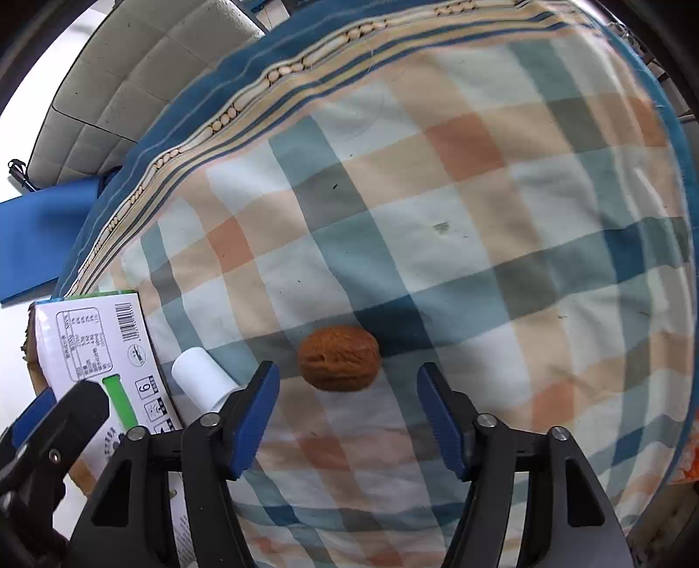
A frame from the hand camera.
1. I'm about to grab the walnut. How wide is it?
3.8 centimetres
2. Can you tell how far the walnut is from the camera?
11.7 centimetres
